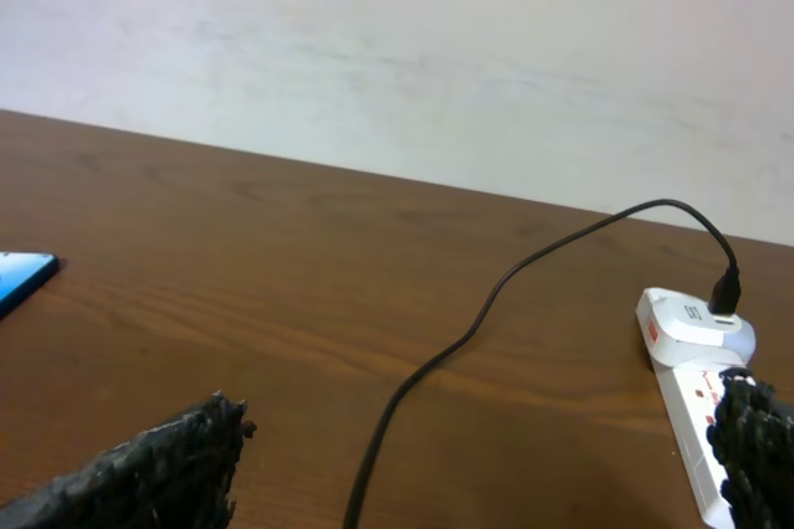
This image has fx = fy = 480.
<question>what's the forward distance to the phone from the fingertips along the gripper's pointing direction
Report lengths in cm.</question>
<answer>About 25 centimetres</answer>
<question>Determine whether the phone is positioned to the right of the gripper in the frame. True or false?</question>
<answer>False</answer>
